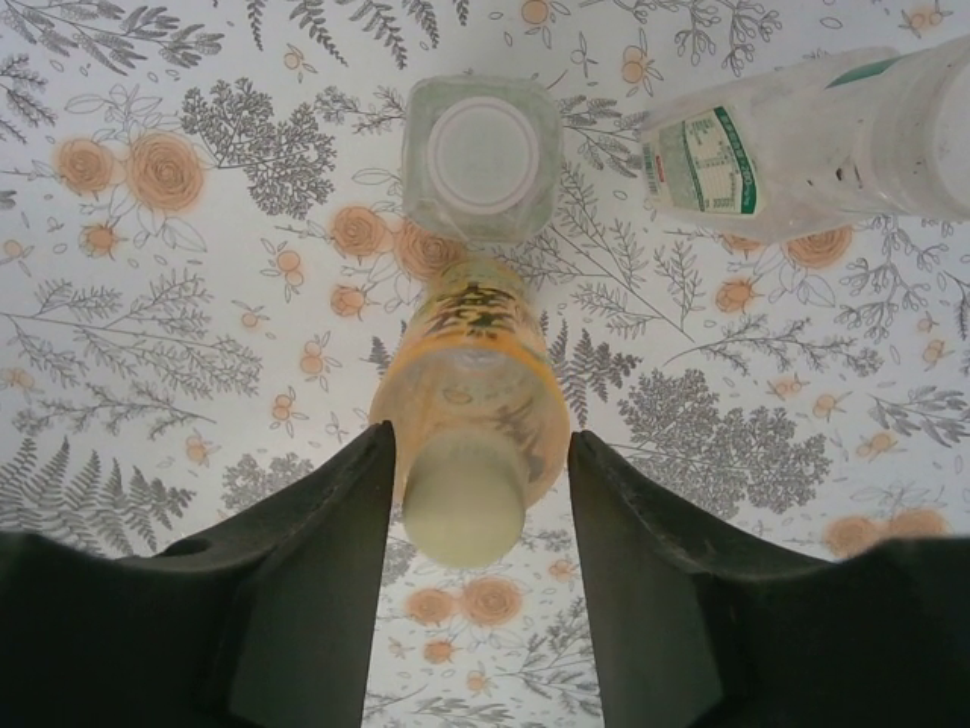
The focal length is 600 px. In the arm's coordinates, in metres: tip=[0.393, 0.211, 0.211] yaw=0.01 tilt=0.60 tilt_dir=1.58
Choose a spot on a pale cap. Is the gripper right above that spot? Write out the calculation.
Pale cap: at (463, 513)
Spot straight below the gripper: (481, 438)
Gap right in the picture ≈ -0.004 m
Gap up in the picture ≈ -0.012 m
Picture right, in the arm's axes = (cos(yaw), sin(yaw)) = (cos(0.01), sin(0.01)) = (1.000, 0.010)
Picture up, in the arm's axes = (-sin(yaw), cos(yaw)) = (-0.010, 1.000)
Move = gap right × picture right + gap up × picture up = -0.004 × (1.000, 0.010) + (-0.012) × (-0.010, 1.000) = (-0.004, -0.012) m
Goal = tip + move = (0.393, 0.211) + (-0.004, -0.012) = (0.389, 0.199) m
Distance to move = √((-0.004)² + (-0.012)²) = 0.013 m
Lined up (within 0.02 m)? 0.013 < 0.02, so yes
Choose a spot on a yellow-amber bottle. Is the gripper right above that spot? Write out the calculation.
Yellow-amber bottle: at (473, 364)
Spot straight below the gripper: (481, 438)
Gap right in the picture ≈ -0.002 m
Gap up in the picture ≈ 0.013 m
Picture right, in the arm's axes = (cos(yaw), sin(yaw)) = (cos(0.01), sin(0.01)) = (1.000, 0.010)
Picture up, in the arm's axes = (-sin(yaw), cos(yaw)) = (-0.010, 1.000)
Move = gap right × picture right + gap up × picture up = -0.002 × (1.000, 0.010) + 0.013 × (-0.010, 1.000) = (-0.002, 0.013) m
Goal = tip + move = (0.393, 0.211) + (-0.002, 0.013) = (0.391, 0.224) m
Distance to move = √((-0.002)² + 0.013²) = 0.013 m
Lined up (within 0.02 m)? 0.013 < 0.02, so yes
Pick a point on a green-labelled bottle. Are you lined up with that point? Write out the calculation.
Green-labelled bottle: at (788, 146)
Spot straight below the gripper: (481, 438)
Gap right in the picture ≈ 0.085 m
Gap up in the picture ≈ 0.072 m
Picture right, in the arm's axes = (cos(yaw), sin(yaw)) = (cos(0.01), sin(0.01)) = (1.000, 0.010)
Picture up, in the arm's axes = (-sin(yaw), cos(yaw)) = (-0.010, 1.000)
Move = gap right × picture right + gap up × picture up = 0.085 × (1.000, 0.010) + 0.072 × (-0.010, 1.000) = (0.084, 0.073) m
Goal = tip + move = (0.393, 0.211) + (0.084, 0.073) = (0.477, 0.284) m
Distance to move = √(0.084² + 0.073²) = 0.111 m
Lined up (within 0.02 m)? 0.111 ≥ 0.02, so no
